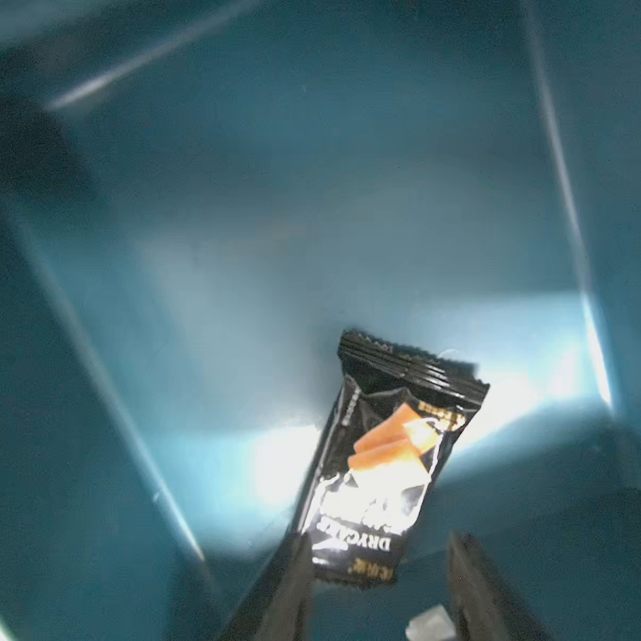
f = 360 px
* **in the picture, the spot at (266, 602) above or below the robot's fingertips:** below
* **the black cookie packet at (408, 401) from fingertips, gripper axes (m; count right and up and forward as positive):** [+0.015, +0.009, +0.044]
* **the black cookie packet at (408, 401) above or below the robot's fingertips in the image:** above
